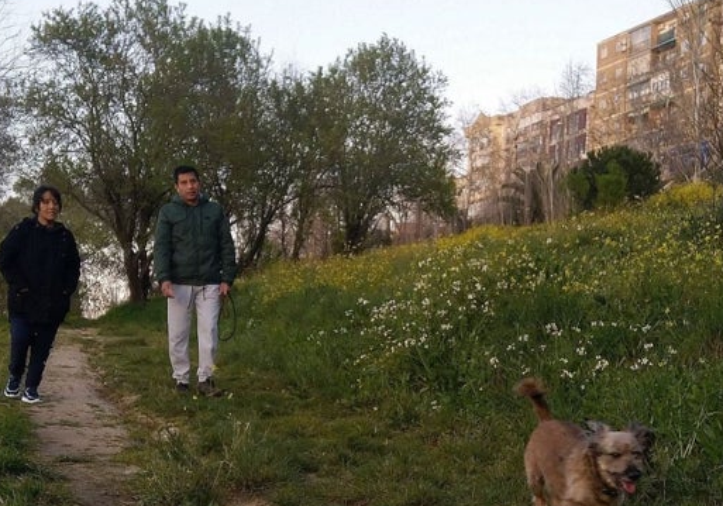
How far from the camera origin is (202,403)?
8.38 metres

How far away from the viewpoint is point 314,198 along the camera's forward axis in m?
35.6

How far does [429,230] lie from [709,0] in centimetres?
3713

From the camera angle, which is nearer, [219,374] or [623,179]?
[219,374]

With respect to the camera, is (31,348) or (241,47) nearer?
(31,348)

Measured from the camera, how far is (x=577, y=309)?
27.6 ft

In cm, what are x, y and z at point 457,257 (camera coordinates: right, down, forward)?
(123, 7, 1207)

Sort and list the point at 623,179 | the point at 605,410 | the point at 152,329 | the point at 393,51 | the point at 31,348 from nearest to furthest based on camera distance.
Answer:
the point at 605,410 < the point at 31,348 < the point at 152,329 < the point at 623,179 < the point at 393,51

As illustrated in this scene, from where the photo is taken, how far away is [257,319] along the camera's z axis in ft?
46.1

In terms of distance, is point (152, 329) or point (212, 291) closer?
point (212, 291)

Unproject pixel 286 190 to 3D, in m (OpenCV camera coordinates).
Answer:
(-2.72, -2.23, 34.94)

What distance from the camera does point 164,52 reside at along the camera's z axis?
102 ft

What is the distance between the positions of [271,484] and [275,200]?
29.2 meters

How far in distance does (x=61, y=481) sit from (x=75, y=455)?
754 mm

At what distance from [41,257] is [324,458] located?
337 cm

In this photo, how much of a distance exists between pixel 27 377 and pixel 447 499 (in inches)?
185

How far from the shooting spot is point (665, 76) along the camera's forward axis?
49198 millimetres

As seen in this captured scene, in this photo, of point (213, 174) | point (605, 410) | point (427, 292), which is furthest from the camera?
point (213, 174)

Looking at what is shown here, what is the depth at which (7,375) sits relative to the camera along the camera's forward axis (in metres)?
9.52

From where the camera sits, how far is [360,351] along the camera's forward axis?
9.48 m

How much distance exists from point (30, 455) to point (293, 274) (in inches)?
502

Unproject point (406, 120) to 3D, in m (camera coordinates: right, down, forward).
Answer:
(1.78, -5.11, 36.98)

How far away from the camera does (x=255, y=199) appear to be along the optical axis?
33991 mm
